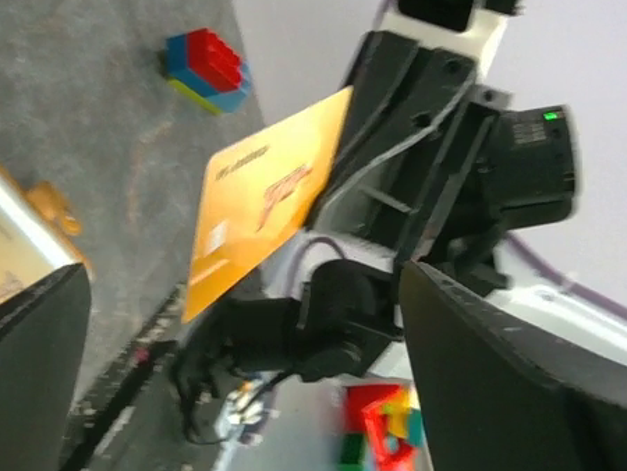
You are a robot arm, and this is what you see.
range to the red-and-blue block seen at (x=206, y=70) from gripper tips - 0.371 meters
the orange credit card seen at (x=265, y=173) depth estimate - 0.173 meters
the orange credit card seen at (x=265, y=173) offset left or right - 0.006 meters right
